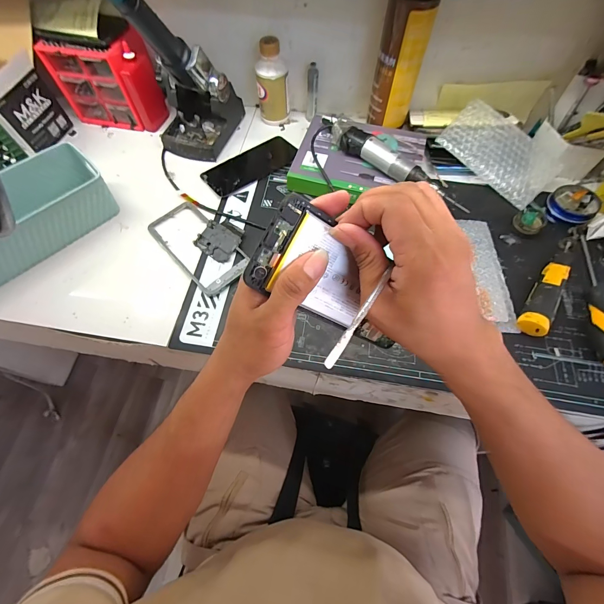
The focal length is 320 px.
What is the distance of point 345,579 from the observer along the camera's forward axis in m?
0.27

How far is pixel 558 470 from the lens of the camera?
23.8 cm

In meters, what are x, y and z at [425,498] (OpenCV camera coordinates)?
(0.189, 0.299, 0.486)

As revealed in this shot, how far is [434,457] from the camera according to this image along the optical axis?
1.788ft

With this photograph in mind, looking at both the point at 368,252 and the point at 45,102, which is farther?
the point at 45,102

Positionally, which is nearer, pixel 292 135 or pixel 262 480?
pixel 262 480

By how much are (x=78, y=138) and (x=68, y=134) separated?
1.6 cm

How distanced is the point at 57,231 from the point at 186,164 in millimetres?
216

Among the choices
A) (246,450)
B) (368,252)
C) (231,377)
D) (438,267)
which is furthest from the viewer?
(246,450)

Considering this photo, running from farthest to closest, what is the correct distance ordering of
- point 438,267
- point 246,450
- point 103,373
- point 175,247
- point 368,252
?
1. point 103,373
2. point 246,450
3. point 175,247
4. point 368,252
5. point 438,267

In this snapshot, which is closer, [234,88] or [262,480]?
[262,480]

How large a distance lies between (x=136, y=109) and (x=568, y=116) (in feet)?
2.21

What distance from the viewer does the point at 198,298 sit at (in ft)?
1.38

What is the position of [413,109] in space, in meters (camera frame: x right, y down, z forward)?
(0.190, -0.327, 0.543)

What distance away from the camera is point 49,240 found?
0.44m

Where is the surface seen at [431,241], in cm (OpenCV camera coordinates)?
(7.9, -3.7, 19.4)

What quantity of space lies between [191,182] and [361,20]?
34.2 centimetres

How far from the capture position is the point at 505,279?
42.3 centimetres

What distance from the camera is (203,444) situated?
28.8 centimetres

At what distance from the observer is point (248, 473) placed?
0.50 metres

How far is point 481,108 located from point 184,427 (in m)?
0.59

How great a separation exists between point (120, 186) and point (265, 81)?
11.27 inches

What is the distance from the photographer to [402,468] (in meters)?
0.54
